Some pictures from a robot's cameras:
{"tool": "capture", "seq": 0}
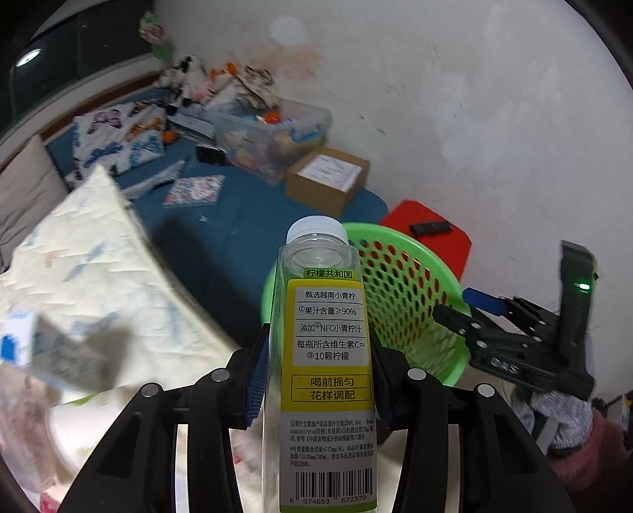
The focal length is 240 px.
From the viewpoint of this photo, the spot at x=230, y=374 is 78 millimeters away.
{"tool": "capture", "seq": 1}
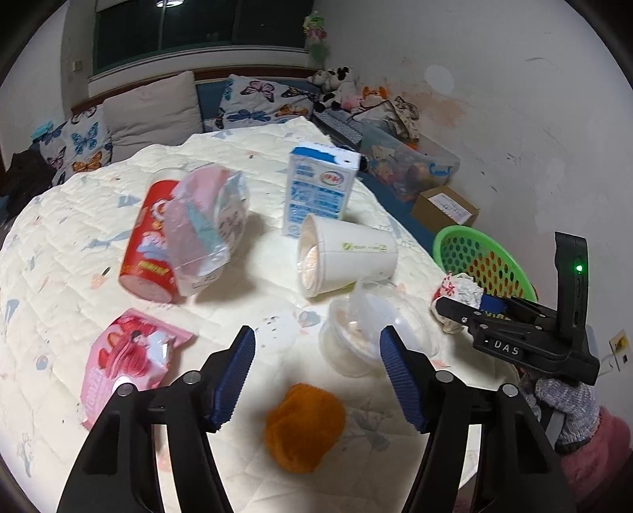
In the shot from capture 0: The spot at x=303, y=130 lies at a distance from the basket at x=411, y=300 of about 650 millimeters.
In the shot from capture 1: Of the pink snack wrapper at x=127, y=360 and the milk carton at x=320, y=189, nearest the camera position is the pink snack wrapper.
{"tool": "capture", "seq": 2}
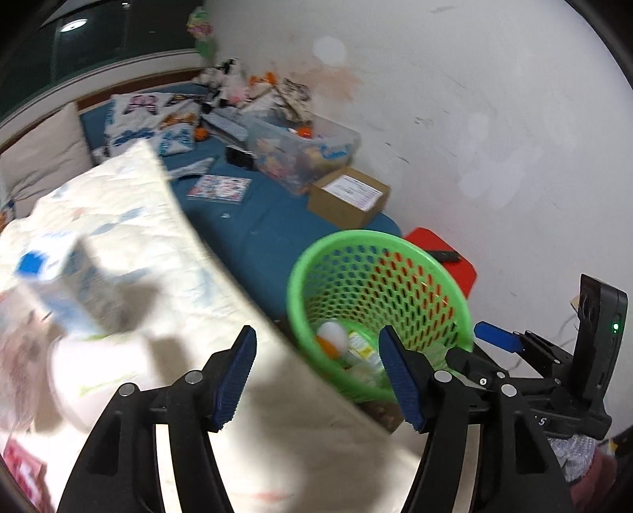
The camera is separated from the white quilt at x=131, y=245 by 229 millimeters.
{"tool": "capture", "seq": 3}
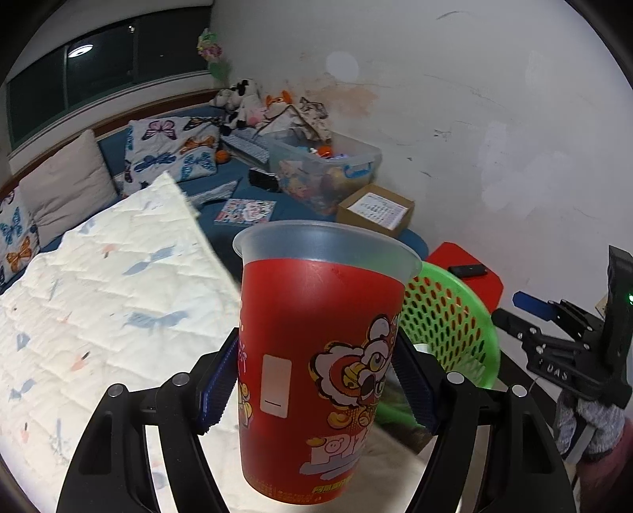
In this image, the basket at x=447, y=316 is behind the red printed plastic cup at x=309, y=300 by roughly 309 millimeters.
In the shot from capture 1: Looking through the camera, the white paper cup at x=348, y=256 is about 204 millimeters away.
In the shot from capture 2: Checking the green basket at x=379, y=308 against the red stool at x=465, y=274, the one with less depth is the green basket.
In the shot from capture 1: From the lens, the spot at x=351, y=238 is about 209 millimeters away.
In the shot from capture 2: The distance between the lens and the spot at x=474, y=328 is 208 millimeters.
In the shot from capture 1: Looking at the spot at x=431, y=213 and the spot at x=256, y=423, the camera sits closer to the spot at x=256, y=423.
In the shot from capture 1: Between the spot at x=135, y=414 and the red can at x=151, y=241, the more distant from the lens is the red can at x=151, y=241.
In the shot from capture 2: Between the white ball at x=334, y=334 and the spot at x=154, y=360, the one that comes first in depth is the spot at x=154, y=360.
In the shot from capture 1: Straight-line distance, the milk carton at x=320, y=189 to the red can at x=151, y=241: 161 millimeters.
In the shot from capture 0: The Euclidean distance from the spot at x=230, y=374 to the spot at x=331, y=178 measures 814 millimeters.
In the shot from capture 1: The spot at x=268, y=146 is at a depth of 439 millimeters.
